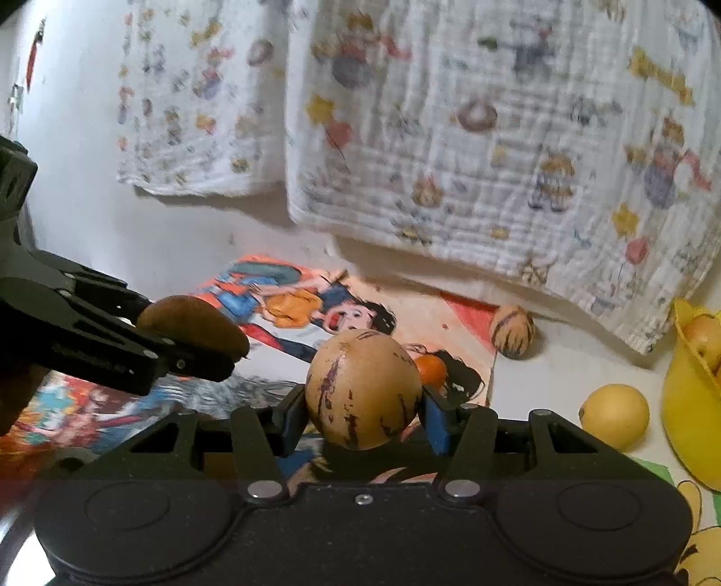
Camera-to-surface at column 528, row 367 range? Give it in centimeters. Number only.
30.9
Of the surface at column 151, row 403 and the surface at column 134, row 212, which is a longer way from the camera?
surface at column 134, row 212
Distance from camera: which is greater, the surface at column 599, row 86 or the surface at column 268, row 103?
surface at column 268, row 103
